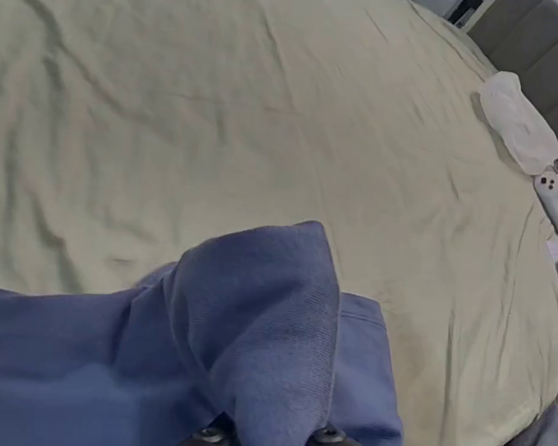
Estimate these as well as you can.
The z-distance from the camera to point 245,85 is 0.346 m.
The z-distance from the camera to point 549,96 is 0.763 m.
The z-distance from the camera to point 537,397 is 0.294 m.
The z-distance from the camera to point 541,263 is 0.435 m.
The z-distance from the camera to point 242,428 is 0.084 m.
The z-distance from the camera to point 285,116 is 0.343 m.
